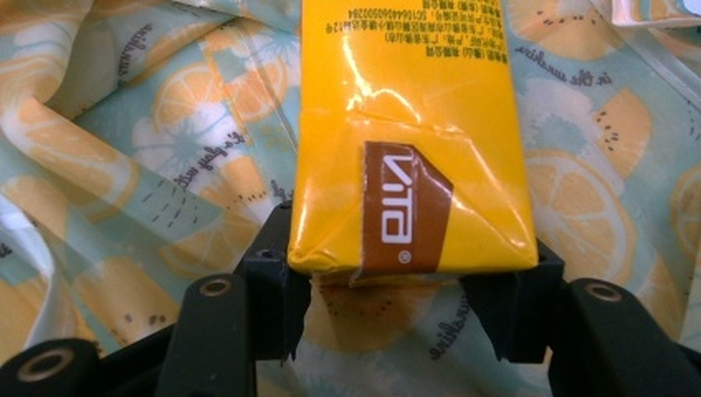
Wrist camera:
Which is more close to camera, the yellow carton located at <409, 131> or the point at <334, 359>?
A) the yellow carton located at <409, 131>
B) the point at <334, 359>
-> A) the yellow carton located at <409, 131>
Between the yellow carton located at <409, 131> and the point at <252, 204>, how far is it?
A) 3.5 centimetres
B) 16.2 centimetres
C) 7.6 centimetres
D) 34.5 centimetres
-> C) 7.6 centimetres
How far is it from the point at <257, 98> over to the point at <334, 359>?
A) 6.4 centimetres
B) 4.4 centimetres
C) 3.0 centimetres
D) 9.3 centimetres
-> D) 9.3 centimetres
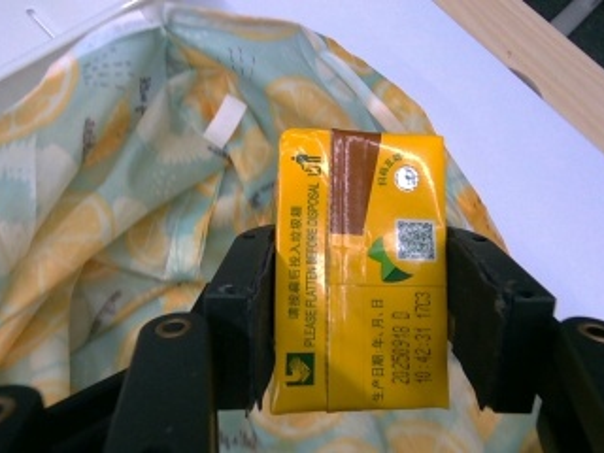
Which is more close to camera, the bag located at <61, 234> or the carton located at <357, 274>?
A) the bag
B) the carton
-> B) the carton
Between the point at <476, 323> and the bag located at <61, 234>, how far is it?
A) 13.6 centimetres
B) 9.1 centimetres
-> A) 13.6 centimetres
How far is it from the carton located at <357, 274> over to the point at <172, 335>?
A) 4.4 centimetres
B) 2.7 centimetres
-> A) 4.4 centimetres
